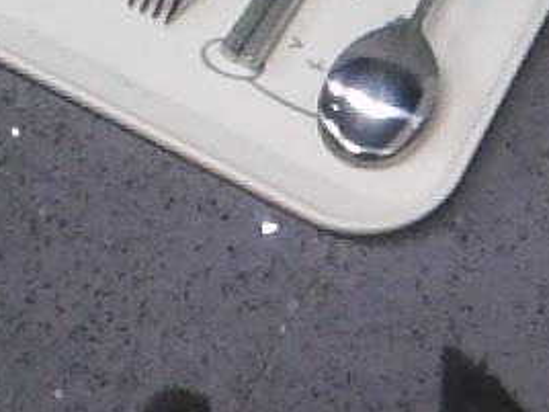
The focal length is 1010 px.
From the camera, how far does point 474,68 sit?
0.334 m

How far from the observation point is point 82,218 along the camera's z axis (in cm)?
31.7

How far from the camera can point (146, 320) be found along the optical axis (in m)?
0.304

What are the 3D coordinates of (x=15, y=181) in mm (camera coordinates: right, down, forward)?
(-82, -8, 322)

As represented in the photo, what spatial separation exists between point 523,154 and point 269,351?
10.4cm

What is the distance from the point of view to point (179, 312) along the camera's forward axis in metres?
0.305

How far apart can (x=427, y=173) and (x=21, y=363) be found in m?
0.136

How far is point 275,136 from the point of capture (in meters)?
0.326

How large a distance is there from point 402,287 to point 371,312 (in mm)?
12

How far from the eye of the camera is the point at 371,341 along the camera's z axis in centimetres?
30.1

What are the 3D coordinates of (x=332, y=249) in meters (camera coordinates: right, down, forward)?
(0.018, 0.013, 0.312)

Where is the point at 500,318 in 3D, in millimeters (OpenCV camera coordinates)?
(68, 34, 304)

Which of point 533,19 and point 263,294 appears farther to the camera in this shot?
point 533,19

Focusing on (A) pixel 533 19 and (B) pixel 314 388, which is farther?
(A) pixel 533 19

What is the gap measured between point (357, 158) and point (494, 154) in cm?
4.5

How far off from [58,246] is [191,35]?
0.084 meters

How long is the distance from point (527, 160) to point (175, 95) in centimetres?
11.7

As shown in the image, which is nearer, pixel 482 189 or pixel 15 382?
pixel 15 382

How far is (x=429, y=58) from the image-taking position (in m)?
0.321

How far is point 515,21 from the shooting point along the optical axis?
340mm

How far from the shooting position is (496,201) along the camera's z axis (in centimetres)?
31.8
